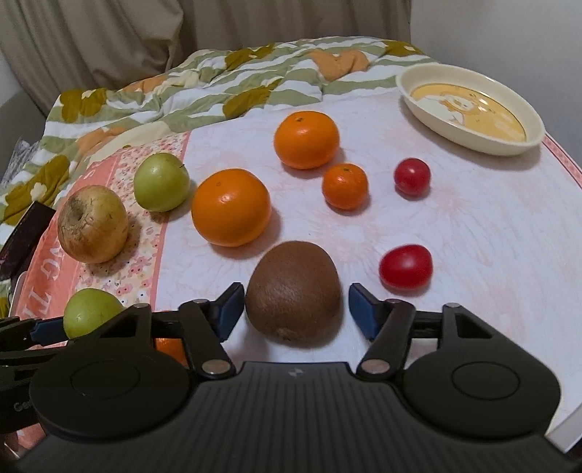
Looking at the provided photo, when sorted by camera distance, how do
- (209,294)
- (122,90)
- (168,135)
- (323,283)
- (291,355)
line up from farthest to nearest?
(122,90) > (168,135) > (209,294) > (291,355) > (323,283)

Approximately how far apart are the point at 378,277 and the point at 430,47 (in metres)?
1.291

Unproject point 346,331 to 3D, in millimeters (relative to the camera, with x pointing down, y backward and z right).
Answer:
(65, -154, 31)

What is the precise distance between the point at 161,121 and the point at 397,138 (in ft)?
2.159

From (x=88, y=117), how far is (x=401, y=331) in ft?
3.714

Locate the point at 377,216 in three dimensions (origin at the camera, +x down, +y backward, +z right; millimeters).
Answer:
(-6, -203, 64)

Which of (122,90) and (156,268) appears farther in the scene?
(122,90)

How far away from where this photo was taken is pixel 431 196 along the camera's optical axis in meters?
0.207

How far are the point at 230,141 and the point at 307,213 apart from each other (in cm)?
13.9

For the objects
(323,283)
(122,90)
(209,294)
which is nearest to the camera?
(323,283)

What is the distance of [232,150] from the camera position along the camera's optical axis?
278 millimetres

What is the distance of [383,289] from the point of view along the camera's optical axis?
0.548 feet

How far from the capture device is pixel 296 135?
217 mm

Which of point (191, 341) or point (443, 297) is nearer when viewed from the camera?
point (191, 341)

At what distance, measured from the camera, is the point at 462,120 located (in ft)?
0.854

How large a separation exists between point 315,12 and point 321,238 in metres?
1.384

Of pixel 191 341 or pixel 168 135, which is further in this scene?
pixel 168 135

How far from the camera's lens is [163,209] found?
22.3cm

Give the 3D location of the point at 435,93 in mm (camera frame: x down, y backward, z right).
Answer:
(-175, -299, 189)

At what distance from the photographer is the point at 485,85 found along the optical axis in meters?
0.284

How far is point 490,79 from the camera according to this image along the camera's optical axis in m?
0.276

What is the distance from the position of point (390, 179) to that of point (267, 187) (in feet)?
0.354

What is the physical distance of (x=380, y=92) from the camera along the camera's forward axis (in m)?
0.683
